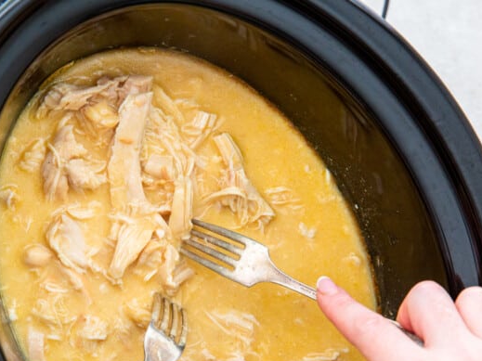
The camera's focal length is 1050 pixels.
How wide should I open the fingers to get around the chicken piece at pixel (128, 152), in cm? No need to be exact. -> 2 cm
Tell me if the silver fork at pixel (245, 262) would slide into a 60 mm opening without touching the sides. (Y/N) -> Y
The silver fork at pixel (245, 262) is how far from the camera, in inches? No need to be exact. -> 25 in
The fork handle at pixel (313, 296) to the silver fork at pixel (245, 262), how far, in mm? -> 49 mm
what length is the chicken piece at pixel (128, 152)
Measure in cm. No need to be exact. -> 7 cm
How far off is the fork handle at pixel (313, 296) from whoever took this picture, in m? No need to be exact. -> 0.61 m
